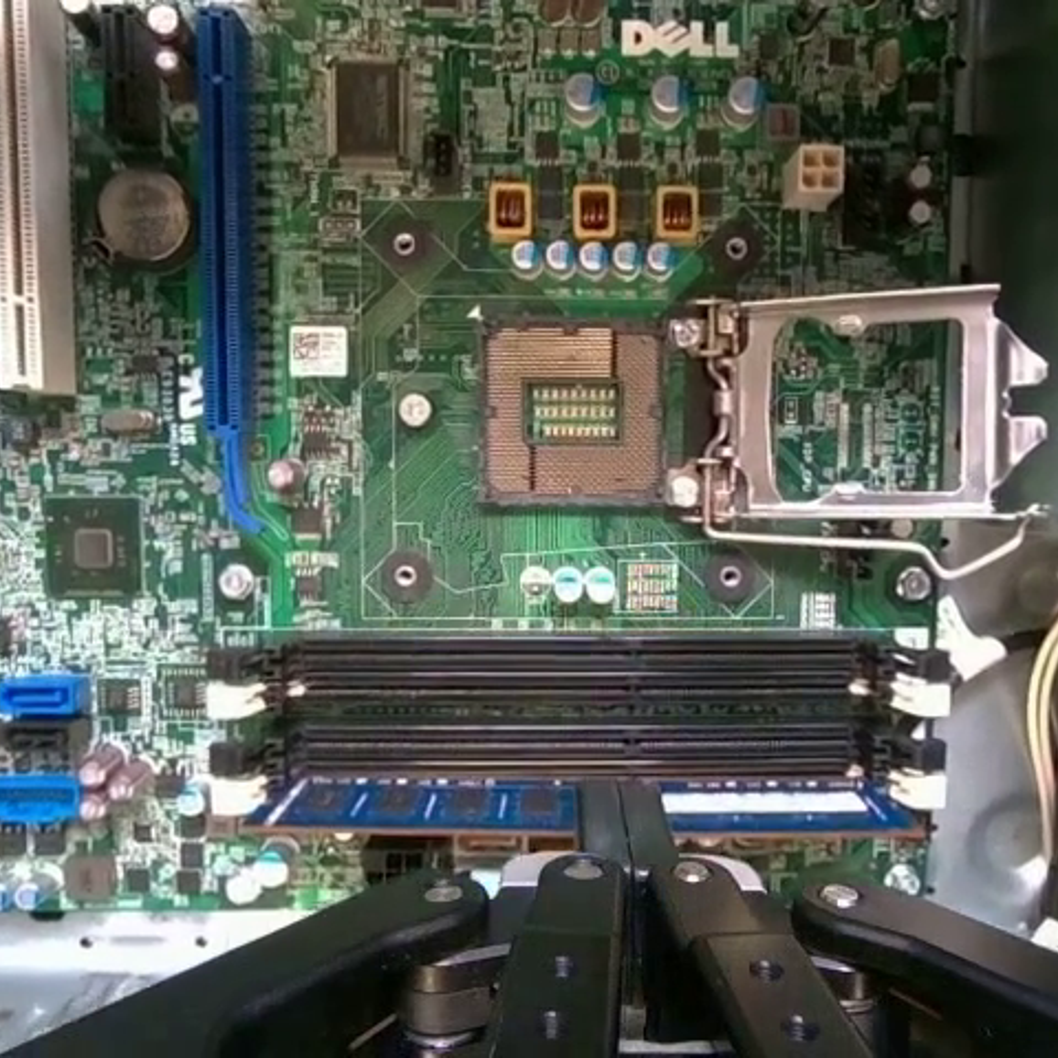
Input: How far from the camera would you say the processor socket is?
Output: I'd estimate 198 mm.
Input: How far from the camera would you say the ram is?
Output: I'd estimate 182 mm.
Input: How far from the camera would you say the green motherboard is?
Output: I'd estimate 199 mm.
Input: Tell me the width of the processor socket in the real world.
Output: Approximately 39 mm.
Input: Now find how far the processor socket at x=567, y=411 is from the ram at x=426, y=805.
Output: 91 mm or so.
